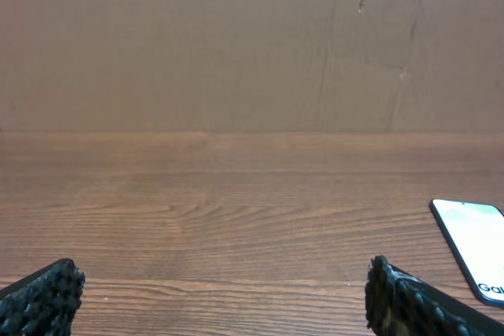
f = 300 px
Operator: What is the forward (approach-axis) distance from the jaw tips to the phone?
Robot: 7.3 inches
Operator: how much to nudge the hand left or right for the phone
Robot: right 11.1 inches
